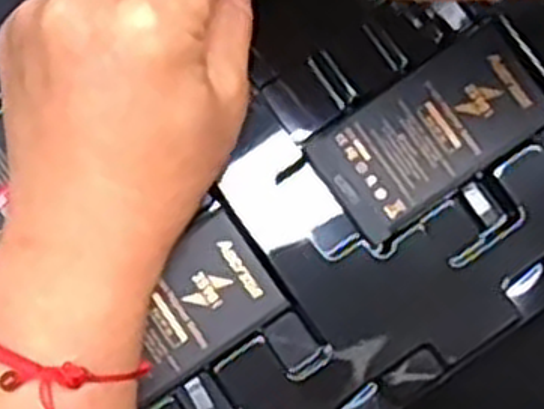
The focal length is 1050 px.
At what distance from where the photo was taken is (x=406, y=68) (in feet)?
1.31

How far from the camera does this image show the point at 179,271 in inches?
14.91

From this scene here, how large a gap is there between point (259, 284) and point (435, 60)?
0.11 m

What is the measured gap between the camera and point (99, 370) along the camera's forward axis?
12.21 inches

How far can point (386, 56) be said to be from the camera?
40.2cm

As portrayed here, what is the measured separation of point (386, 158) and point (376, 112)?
0.02 m

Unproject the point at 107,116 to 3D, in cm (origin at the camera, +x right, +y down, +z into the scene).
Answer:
(-4.7, -2.5, 30.0)

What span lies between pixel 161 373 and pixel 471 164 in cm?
13.6

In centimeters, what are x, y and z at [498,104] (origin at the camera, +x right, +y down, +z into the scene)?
(8.3, -3.7, 39.8)

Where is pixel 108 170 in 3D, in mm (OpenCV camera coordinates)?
(-48, -10, 307)

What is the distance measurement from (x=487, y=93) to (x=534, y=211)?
47mm

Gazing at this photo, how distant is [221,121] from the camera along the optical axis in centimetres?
31.8

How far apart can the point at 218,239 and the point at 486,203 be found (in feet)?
0.32

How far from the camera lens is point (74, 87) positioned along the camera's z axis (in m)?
0.30

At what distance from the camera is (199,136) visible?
1.014 feet

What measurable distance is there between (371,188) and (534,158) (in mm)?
60

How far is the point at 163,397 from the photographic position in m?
0.37

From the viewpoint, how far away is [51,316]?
0.31m
